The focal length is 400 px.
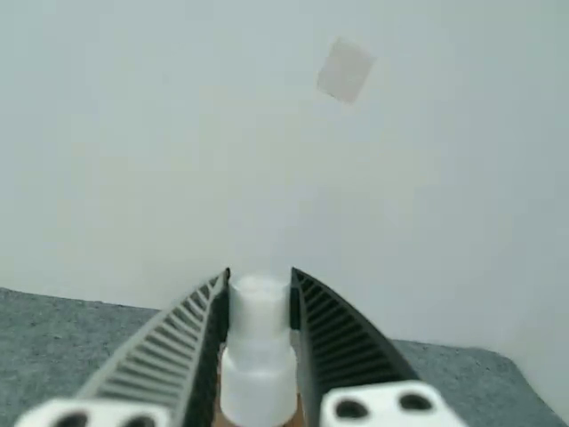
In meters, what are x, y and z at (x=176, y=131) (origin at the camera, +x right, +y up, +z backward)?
(-0.118, 0.095, -0.443)

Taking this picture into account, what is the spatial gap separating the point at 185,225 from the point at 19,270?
212mm

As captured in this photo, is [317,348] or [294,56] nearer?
[317,348]

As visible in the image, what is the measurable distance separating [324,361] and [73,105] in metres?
0.431

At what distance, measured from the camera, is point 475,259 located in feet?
1.905

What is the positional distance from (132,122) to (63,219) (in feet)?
0.483

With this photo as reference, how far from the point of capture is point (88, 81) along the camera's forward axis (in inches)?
16.25

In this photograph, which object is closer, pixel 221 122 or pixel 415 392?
pixel 415 392

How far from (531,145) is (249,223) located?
0.366 meters

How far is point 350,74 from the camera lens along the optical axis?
434 mm

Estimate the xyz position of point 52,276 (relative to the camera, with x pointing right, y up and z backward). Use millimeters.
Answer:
(-289, -74, -505)

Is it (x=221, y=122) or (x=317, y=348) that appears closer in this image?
(x=317, y=348)

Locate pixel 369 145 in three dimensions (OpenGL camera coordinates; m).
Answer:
(0.104, 0.086, -0.482)

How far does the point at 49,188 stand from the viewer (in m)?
0.455

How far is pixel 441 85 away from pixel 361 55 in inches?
3.99

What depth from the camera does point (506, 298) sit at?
2.044 feet

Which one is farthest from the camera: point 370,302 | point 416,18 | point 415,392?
point 370,302

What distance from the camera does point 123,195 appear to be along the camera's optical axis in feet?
1.546

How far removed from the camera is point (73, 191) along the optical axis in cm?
46.1

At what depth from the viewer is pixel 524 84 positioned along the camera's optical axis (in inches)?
18.06

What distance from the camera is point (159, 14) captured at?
0.382 metres

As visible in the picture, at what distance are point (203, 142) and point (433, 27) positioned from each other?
27.3 cm

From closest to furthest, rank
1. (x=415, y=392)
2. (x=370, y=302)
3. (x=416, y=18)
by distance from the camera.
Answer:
(x=415, y=392)
(x=416, y=18)
(x=370, y=302)
